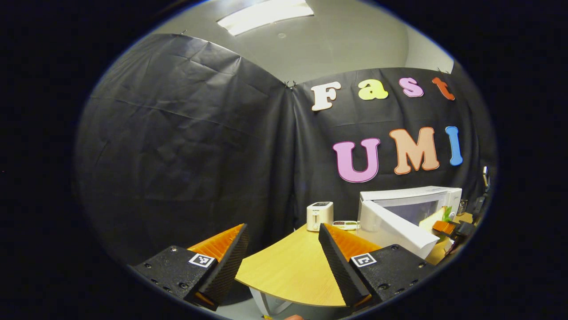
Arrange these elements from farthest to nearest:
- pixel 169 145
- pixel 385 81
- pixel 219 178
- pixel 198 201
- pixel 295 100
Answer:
pixel 295 100 → pixel 385 81 → pixel 219 178 → pixel 198 201 → pixel 169 145

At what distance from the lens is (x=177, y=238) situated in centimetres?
33.8

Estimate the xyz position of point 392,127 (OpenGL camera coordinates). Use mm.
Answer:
(685, 252, -667)

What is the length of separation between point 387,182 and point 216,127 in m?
0.964

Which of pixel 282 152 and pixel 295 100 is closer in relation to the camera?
pixel 282 152

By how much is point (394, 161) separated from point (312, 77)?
1.118 m

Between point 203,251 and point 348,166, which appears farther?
point 348,166

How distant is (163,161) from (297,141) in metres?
0.882

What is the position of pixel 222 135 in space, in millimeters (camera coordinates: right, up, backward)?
(-265, 138, -579)

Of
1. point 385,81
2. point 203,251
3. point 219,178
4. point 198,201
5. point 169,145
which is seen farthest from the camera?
point 385,81

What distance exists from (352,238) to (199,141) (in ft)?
1.888

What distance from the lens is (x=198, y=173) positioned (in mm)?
470

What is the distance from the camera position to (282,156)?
3.014ft

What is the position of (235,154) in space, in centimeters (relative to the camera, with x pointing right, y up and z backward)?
(-21.6, 4.6, -62.6)

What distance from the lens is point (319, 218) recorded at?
665mm

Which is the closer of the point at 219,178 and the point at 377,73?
the point at 219,178

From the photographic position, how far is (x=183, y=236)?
361 millimetres

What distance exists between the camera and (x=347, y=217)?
80.3 cm

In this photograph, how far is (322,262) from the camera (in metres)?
0.349

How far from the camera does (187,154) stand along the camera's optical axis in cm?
44.3

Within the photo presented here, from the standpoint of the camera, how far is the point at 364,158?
0.774m

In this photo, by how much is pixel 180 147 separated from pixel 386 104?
1183mm

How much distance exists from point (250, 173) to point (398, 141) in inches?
34.66
